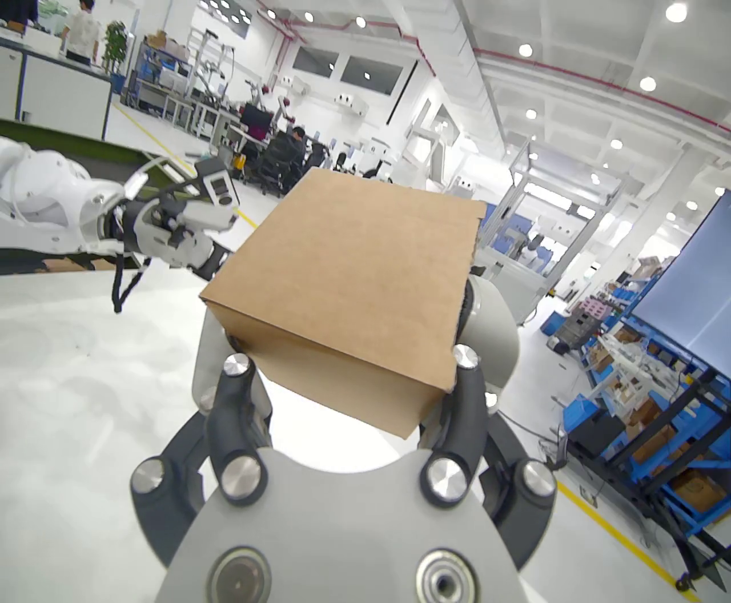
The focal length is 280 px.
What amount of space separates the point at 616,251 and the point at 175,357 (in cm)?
637.1

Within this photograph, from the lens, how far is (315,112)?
655.5 centimetres

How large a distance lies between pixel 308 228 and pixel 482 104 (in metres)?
6.75

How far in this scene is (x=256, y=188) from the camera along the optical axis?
4.64 m

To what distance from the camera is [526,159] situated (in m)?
2.84

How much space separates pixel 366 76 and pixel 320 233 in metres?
7.78

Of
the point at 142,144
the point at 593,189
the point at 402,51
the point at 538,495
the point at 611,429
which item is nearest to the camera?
the point at 538,495

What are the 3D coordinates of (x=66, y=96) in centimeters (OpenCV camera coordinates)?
(-123.6, -85.0, 107.3)

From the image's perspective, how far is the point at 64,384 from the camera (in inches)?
13.68

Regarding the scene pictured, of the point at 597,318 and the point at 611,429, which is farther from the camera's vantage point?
the point at 597,318

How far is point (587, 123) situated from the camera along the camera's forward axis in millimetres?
4497

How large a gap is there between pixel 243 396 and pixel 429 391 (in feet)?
0.17

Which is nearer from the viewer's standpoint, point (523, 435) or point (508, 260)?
point (523, 435)

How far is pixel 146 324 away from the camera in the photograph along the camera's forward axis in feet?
1.61

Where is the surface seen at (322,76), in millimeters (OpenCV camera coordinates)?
(-695, -5163, 6401)

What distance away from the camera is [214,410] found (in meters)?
0.07

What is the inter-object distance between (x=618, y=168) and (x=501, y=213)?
13.798 feet

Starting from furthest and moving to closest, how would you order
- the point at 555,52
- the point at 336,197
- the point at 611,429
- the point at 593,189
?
the point at 555,52, the point at 593,189, the point at 611,429, the point at 336,197

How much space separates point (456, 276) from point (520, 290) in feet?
10.38

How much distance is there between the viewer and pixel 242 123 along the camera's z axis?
14.825ft

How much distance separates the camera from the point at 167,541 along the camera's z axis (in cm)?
5.5

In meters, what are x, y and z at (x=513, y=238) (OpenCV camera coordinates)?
(1.859, -0.597, 3.064)

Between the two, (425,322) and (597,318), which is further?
(597,318)
